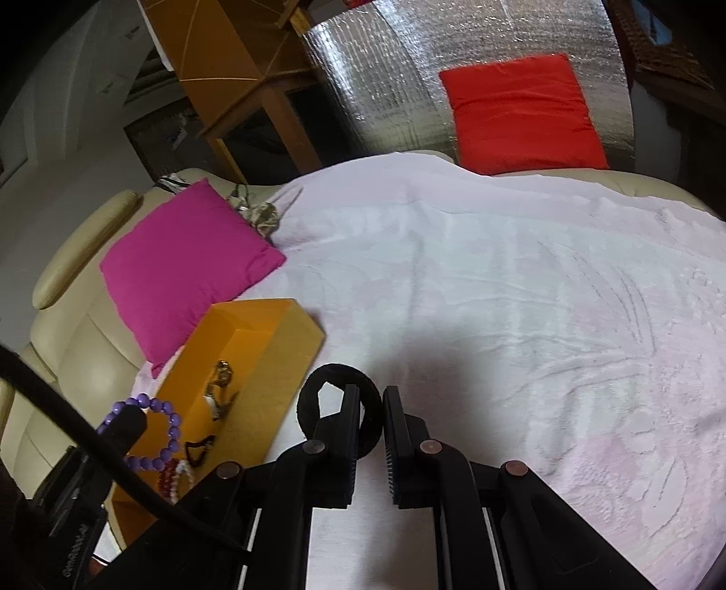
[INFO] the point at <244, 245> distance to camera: 53 centimeters
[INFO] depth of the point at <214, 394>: 32 centimeters
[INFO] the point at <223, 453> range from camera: 20 centimeters
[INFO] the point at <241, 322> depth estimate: 39 centimeters
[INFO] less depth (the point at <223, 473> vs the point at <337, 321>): the point at <223, 473>
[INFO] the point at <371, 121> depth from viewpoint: 80 centimeters
